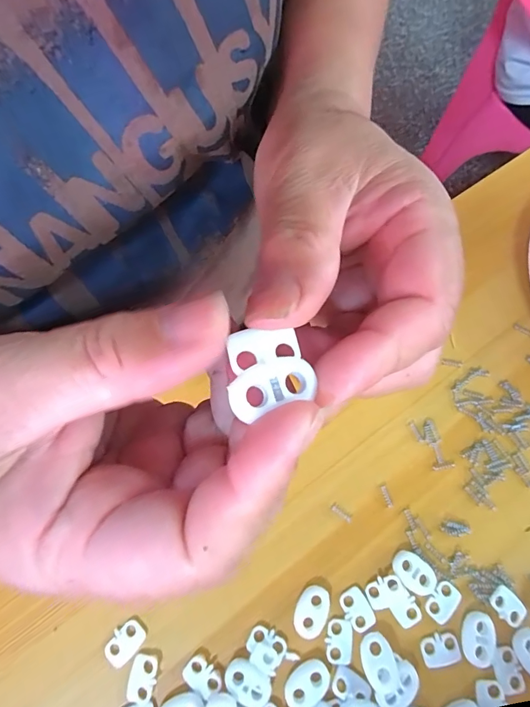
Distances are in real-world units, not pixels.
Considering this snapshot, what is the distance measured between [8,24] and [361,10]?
163 millimetres

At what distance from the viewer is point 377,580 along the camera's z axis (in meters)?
0.212

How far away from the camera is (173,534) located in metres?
0.089

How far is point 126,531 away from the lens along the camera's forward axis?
0.091 metres

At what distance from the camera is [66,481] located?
9.9 cm

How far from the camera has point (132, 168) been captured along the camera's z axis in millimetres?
169

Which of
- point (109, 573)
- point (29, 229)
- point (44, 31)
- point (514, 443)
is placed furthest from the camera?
point (514, 443)

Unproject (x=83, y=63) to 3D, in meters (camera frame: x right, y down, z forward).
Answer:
(-0.064, -0.103, 0.144)

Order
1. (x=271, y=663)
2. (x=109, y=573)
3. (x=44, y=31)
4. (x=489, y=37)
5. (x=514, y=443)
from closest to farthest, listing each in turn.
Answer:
(x=109, y=573) < (x=44, y=31) < (x=271, y=663) < (x=514, y=443) < (x=489, y=37)

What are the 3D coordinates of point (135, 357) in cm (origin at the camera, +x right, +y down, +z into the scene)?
(-2.9, 0.1, 9.4)

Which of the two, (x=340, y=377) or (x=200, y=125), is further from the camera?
(x=200, y=125)

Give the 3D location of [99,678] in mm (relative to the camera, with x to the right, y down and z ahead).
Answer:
(-78, 152, 204)

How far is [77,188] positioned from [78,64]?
0.043 metres

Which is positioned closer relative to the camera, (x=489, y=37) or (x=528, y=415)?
(x=528, y=415)

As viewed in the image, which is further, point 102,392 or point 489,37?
point 489,37

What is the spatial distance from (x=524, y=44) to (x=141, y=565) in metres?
0.738

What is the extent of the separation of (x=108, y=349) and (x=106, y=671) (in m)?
0.191

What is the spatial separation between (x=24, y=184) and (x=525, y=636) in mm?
295

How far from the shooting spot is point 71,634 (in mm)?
210

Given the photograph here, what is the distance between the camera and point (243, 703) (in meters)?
0.195

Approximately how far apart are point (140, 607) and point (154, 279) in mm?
165

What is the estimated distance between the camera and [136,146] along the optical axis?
164mm

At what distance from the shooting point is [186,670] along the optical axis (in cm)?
20.4
